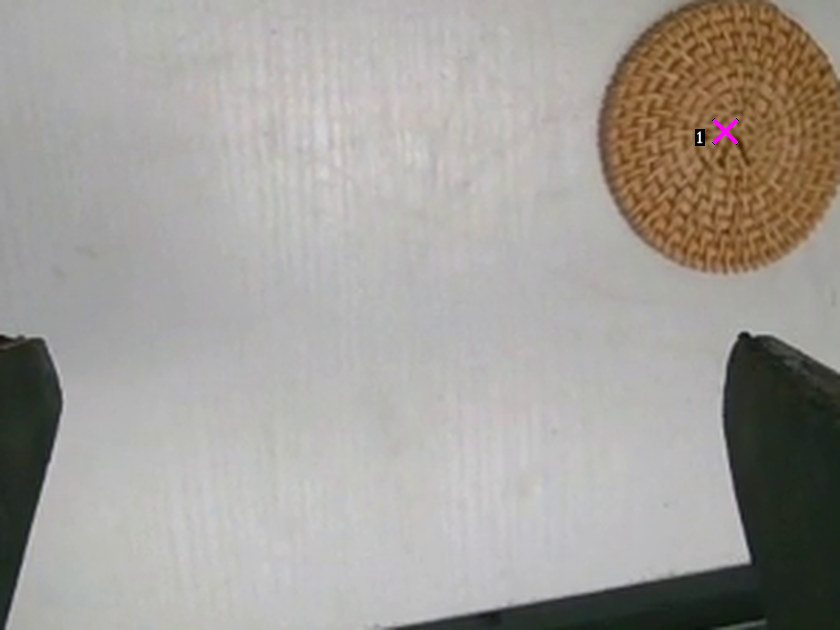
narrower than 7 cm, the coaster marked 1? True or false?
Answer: false
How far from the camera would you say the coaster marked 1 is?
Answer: 44.6 cm
